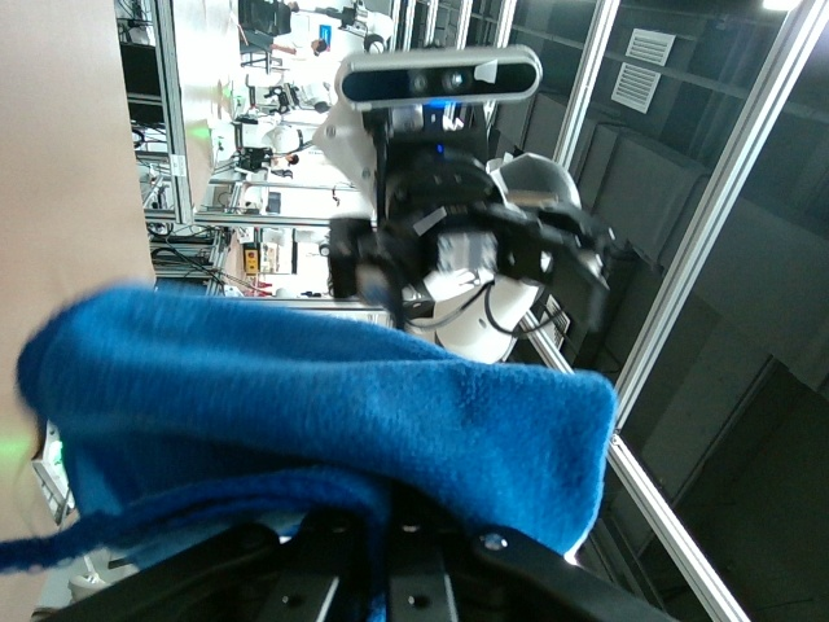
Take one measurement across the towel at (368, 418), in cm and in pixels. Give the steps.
Physical size ~ 12.4 cm
Endpoints: (59, 429), (613, 410)
Size in pixels = sqrt((613 - 59)**2 + (429 - 410)**2) = 554 px
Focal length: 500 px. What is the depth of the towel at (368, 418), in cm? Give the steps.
Depth = focal length * physical size / size in pixels = 500 * 12.4 / 554 = 11.2 cm
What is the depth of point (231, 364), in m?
0.113
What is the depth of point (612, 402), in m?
0.111
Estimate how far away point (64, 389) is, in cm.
10.8
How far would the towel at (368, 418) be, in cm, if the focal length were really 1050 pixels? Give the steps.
Depth = focal length * physical size / size in pixels = 1050 * 12.4 / 554 = 23.5 cm
